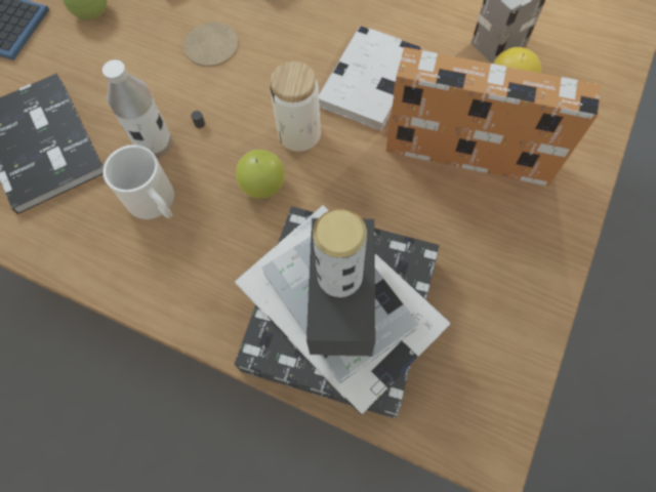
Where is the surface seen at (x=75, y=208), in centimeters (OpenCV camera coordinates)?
(-41.1, -6.1, 91.6)

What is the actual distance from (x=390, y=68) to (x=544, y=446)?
1007 millimetres

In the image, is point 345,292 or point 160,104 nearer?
point 345,292

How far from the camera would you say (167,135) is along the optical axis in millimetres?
934

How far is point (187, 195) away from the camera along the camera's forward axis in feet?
3.022

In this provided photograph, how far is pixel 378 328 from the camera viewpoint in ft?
2.392

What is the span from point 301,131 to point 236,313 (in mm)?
301

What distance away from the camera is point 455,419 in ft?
2.546

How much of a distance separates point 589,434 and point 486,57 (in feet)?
3.196

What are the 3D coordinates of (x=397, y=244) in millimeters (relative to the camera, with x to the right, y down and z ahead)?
(100, -2, 816)

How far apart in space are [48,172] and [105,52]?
26.9 cm

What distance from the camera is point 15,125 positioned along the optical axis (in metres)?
0.959

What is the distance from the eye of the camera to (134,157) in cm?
87.6

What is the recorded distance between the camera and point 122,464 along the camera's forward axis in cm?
140.5

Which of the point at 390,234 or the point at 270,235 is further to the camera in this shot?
the point at 270,235

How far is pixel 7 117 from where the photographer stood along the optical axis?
3.168ft

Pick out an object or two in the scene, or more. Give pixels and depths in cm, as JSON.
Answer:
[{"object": "mug", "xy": [134, 174], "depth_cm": 91.3}, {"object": "coaster", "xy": [210, 44], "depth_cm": 103.8}, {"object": "jar", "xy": [295, 106], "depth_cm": 83.1}, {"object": "box", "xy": [488, 116], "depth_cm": 79.5}]

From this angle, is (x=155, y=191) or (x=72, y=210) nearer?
(x=155, y=191)
